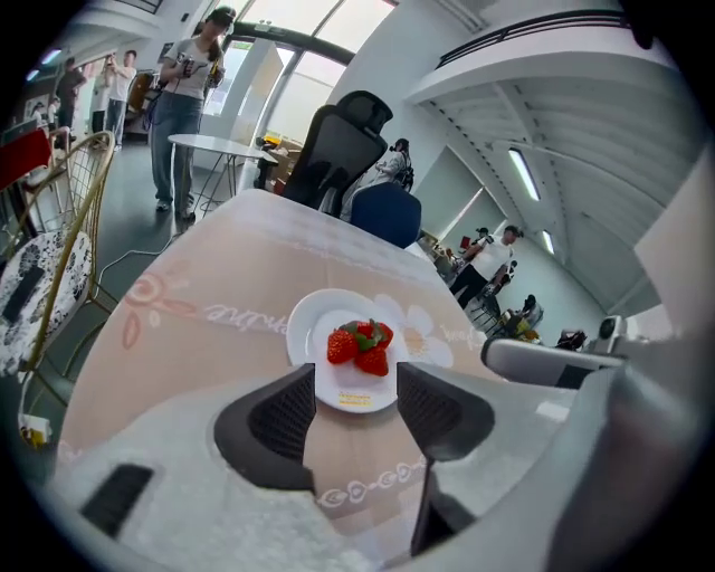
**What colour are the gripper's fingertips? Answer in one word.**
Black

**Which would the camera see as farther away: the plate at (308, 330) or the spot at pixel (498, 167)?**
The spot at pixel (498, 167).

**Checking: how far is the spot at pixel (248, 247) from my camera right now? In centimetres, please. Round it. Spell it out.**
Twenty-two centimetres.

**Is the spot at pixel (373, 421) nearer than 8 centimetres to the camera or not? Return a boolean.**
False

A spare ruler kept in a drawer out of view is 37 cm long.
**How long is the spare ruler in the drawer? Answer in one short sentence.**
The spare ruler is 37 cm long.

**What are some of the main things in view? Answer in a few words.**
Table, plate, strawberries, chairs, people, gripper

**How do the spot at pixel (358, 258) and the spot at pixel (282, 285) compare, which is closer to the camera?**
The spot at pixel (282, 285).

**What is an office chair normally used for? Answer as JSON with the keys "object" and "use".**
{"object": "office chair", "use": "sitting on, usually while working at a desk"}

